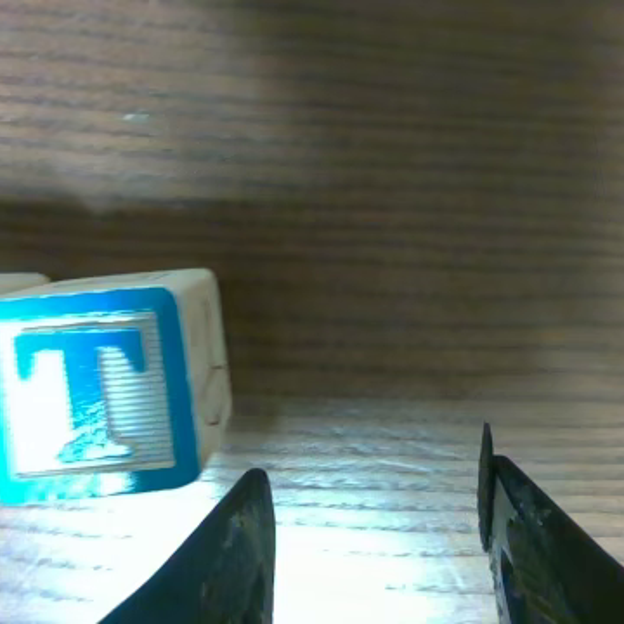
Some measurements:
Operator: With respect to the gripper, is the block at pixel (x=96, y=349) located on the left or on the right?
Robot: Left.
